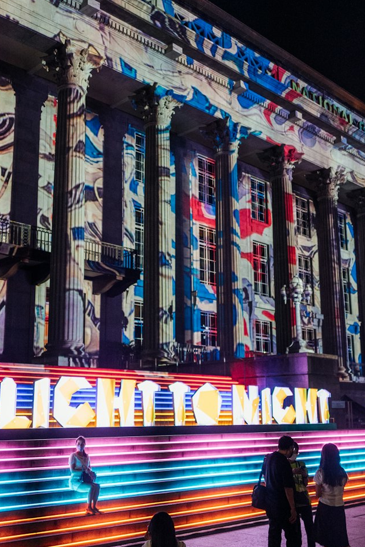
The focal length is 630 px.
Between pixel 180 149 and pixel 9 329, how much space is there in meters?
16.5

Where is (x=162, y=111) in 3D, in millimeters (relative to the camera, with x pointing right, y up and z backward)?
(-1020, 8469, -33001)

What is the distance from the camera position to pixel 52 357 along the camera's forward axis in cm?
2627

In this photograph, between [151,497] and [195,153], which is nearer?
[151,497]

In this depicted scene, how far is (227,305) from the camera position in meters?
34.4

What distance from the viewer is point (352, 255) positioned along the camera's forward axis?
171ft

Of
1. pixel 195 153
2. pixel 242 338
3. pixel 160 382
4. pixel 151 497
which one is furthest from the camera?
pixel 195 153

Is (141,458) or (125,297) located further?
(125,297)

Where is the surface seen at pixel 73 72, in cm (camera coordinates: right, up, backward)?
(-503, 925, -2912)

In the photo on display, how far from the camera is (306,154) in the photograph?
4243cm

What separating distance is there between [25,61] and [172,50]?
302 inches

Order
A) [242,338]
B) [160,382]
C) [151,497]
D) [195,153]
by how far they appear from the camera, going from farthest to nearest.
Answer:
[195,153] → [242,338] → [160,382] → [151,497]

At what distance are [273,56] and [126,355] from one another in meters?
23.3

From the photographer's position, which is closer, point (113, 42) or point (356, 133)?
point (113, 42)

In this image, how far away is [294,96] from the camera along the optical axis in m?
40.2

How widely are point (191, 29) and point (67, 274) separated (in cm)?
1603

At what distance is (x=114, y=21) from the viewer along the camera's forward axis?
31.2 m

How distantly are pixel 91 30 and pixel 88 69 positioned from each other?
2.09 meters

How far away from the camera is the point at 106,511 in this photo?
13.2 metres

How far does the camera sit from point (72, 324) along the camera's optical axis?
26635mm

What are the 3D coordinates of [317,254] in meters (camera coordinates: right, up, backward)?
(10.30, 1.48, -48.51)

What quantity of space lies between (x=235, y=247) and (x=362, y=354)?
2067 centimetres

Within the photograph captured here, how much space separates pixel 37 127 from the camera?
32.6m
